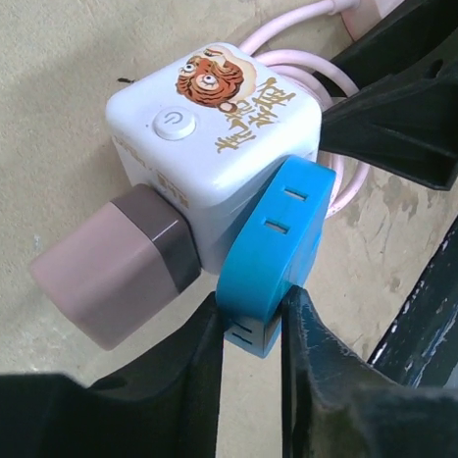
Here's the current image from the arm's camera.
If the image were spun a whole turn in its own plane, would the pink plug adapter near (121,267) lie to the right or left of the white cube socket near (213,119)? Left
If a tracker's offset is estimated x minus true x (rightward positive), and it put the estimate on the blue adapter near (271,257) when the truth was the pink plug adapter near (121,267), is the offset negative or positive? Positive
